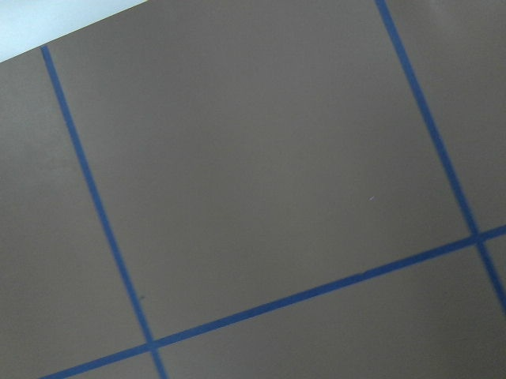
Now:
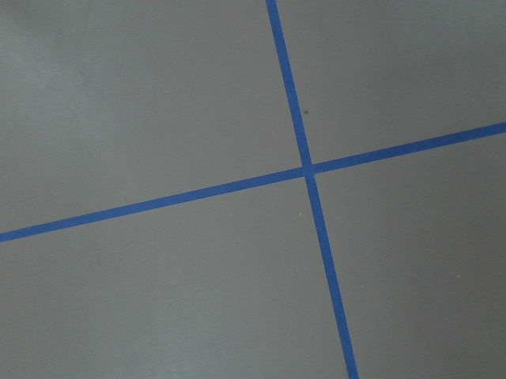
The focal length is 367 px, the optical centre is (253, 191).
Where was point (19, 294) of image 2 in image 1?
out of view
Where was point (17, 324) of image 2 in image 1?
out of view
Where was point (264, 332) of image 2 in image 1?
out of view
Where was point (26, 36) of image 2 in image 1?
out of view
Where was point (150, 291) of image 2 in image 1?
out of view
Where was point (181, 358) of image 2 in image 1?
out of view
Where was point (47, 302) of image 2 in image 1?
out of view
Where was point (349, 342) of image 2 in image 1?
out of view
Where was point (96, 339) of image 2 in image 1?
out of view
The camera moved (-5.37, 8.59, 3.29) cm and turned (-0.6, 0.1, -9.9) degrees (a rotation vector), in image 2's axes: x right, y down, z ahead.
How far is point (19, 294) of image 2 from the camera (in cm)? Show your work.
In image 1: out of view, so can't triangulate
Estimated depth: about 41.9 cm
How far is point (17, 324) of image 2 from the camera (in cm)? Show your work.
In image 1: out of view, so can't triangulate
Estimated depth: about 42.0 cm
